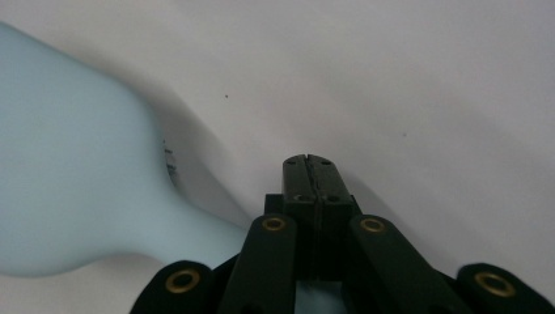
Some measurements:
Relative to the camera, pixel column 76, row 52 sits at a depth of 15cm.
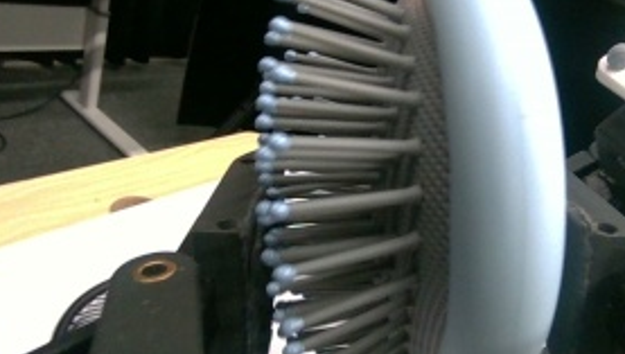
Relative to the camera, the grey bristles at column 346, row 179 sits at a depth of 8cm.
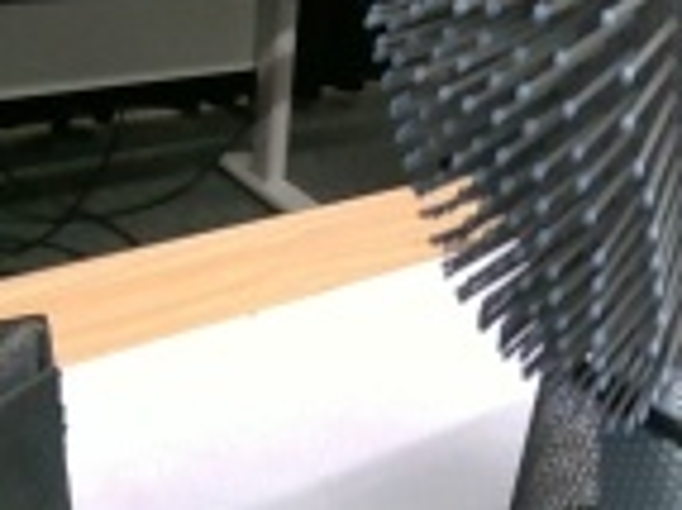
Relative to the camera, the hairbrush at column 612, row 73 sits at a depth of 14cm.
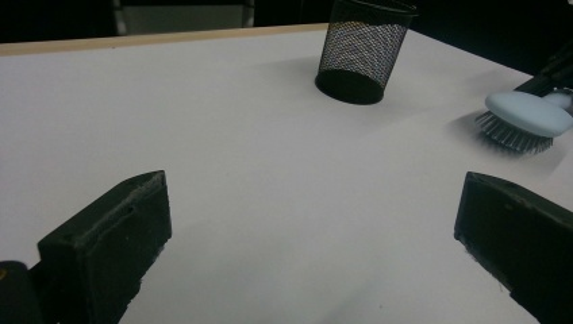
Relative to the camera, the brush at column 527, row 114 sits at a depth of 29cm.
